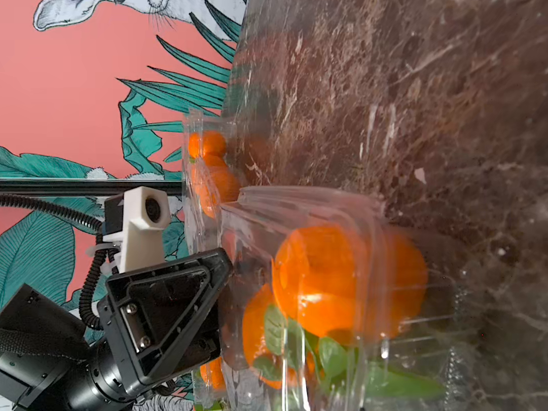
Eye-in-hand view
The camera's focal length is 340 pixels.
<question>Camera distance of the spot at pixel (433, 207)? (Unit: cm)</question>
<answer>15.7 cm</answer>
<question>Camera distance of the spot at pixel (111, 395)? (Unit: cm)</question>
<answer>22.3 cm</answer>
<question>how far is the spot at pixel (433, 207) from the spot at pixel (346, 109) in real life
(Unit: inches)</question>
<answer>3.6 in</answer>
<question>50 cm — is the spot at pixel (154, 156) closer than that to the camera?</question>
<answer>nope</answer>
